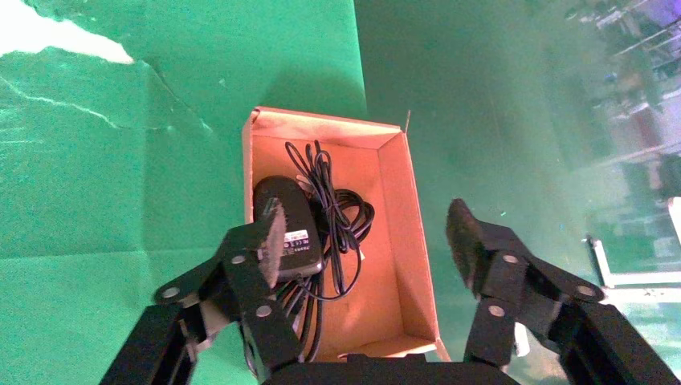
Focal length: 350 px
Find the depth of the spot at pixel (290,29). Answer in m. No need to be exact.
about 0.43 m

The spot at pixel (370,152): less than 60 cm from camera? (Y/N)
Y

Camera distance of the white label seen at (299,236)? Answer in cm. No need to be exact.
about 31 cm

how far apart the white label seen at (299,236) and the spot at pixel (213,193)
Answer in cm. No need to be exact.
about 9 cm

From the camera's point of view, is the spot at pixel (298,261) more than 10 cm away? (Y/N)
Y

